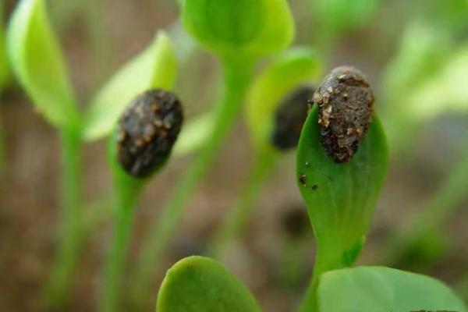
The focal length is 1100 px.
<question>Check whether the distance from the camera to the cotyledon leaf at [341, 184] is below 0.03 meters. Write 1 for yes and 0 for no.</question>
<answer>0</answer>
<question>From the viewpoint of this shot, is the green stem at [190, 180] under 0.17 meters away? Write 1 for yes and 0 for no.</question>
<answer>1</answer>
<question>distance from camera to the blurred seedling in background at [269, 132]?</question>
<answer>0.087 meters</answer>
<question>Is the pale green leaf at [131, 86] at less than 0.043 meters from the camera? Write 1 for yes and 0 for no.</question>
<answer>0</answer>
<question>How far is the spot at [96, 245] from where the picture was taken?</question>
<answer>0.110 meters</answer>
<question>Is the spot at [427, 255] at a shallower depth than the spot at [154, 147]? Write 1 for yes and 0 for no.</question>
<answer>0</answer>
